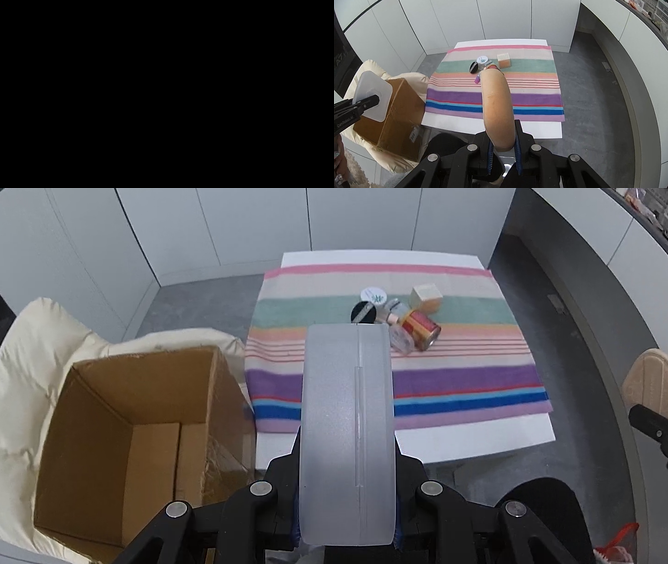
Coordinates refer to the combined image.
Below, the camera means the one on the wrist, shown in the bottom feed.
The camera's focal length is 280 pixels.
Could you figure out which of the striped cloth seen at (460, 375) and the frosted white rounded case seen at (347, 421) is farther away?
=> the striped cloth
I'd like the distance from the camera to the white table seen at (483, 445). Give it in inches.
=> 16.7 in
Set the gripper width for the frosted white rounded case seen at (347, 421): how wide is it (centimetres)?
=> 2.9 cm
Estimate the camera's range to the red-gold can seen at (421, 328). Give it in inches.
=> 19.5 in
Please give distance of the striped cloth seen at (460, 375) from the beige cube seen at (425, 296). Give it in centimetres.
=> 17.1 cm
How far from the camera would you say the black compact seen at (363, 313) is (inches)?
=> 21.4 in
